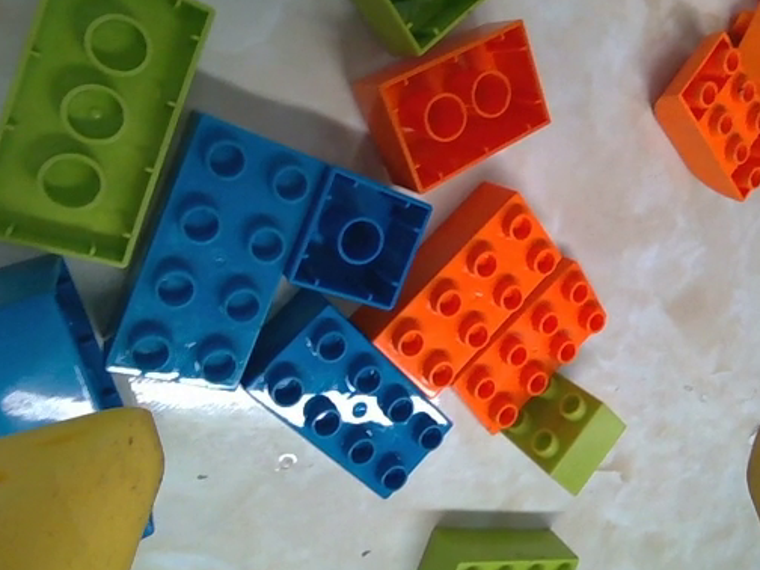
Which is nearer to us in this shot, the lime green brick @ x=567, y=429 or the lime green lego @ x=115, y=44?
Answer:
The lime green lego, it seems.
